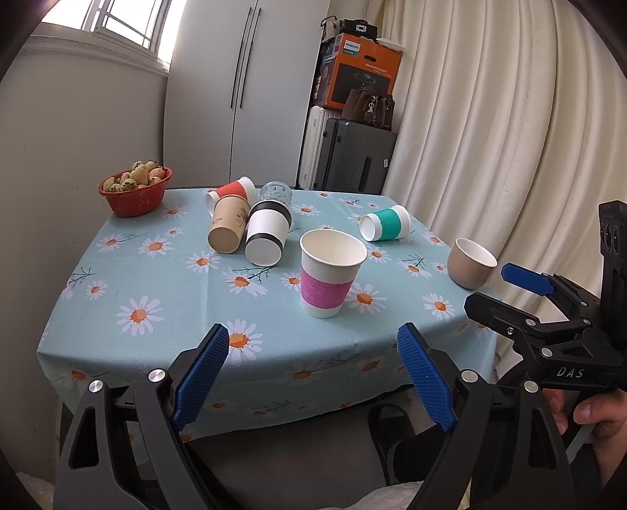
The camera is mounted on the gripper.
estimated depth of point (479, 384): 60 millimeters
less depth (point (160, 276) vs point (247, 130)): Point (160, 276)
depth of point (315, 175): 1558 millimeters
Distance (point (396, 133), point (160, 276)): 1439 millimeters
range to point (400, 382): 441 millimeters
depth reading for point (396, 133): 1259 millimeters
